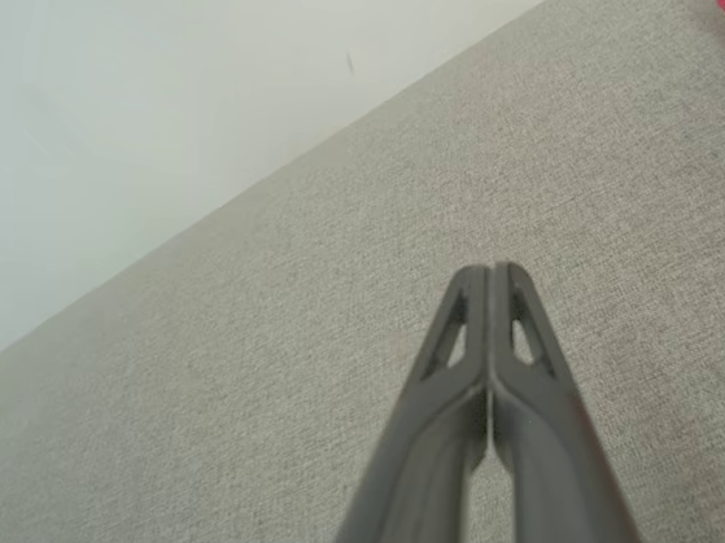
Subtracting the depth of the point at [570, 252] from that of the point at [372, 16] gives 38.8 cm.
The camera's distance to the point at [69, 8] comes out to 63.4 cm.
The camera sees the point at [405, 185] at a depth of 32.8 cm.
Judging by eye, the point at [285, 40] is 62.9 cm from the camera.
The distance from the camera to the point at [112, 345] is 42.9 cm.
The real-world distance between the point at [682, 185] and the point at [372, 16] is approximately 46.5 cm.
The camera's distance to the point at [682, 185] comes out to 20.3 cm.
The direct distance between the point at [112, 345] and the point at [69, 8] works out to 36.5 cm.
